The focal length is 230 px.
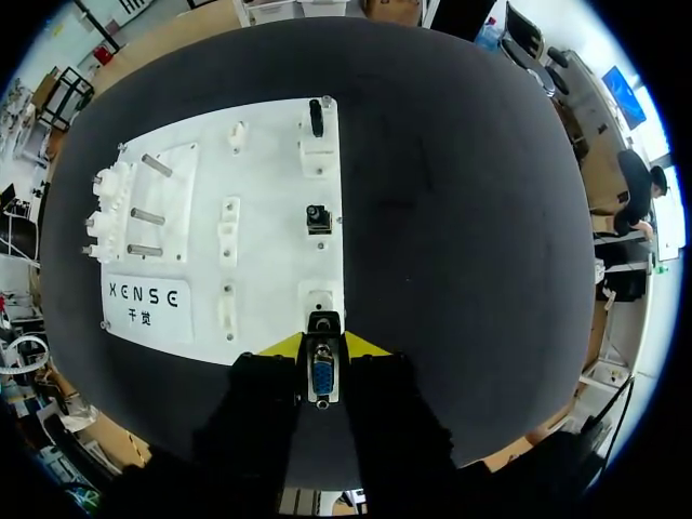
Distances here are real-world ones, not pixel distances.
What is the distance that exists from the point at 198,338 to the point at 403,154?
0.844 ft

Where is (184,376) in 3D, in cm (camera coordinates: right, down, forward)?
(-15.3, 12.8, 17.2)

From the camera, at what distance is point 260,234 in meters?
0.180

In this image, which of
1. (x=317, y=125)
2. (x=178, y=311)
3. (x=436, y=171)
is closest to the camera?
(x=317, y=125)

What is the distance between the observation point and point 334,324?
0.106 metres

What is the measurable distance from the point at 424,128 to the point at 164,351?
356 mm

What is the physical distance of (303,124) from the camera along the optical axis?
0.167m

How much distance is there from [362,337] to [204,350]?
14.3cm

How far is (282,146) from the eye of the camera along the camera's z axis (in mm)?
187

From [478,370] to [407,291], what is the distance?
126mm

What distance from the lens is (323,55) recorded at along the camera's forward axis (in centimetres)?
20.7

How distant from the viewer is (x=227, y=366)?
0.174 m

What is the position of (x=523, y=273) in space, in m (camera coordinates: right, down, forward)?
(0.212, 0.023, 0.188)

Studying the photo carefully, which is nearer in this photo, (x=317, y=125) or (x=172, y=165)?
(x=317, y=125)

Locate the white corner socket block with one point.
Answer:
(321, 302)

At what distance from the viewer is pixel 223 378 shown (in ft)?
0.572

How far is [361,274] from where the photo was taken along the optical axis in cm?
18.6

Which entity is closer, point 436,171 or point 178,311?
point 178,311
